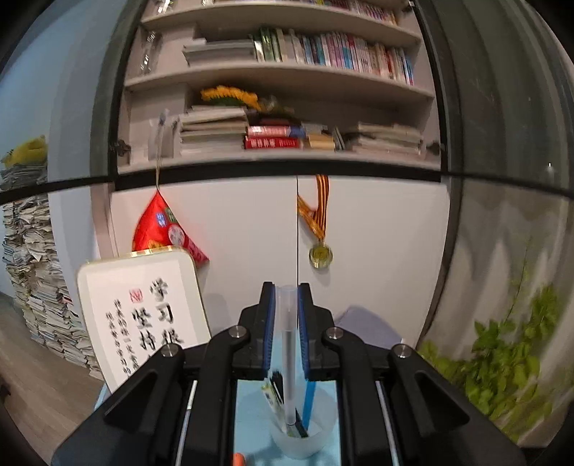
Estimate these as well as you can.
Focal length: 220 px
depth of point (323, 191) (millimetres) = 535
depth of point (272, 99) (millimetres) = 598
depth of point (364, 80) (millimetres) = 527
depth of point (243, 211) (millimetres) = 526
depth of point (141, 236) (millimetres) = 401
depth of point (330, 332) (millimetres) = 77
